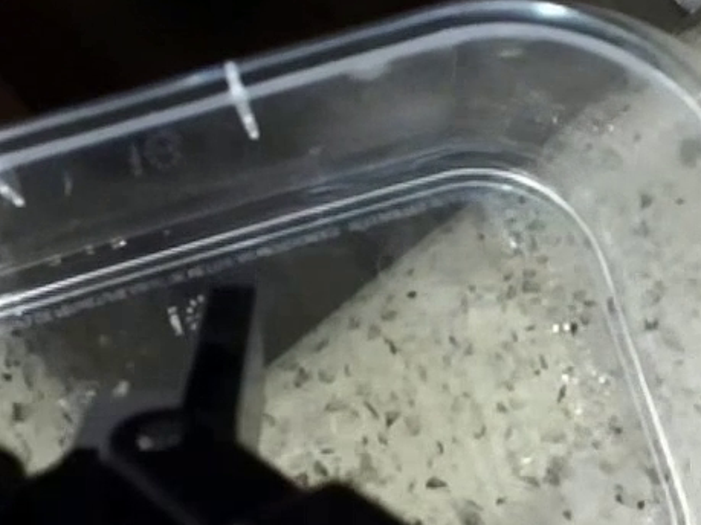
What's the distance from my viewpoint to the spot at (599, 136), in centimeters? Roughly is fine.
23 centimeters.
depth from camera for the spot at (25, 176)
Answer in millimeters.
178 millimeters.
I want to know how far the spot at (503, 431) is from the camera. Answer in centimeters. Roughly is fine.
22 centimeters.
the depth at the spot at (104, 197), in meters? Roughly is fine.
0.20 meters.
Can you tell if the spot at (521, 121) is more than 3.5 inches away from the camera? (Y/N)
Y.
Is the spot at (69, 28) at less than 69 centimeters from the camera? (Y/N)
N.
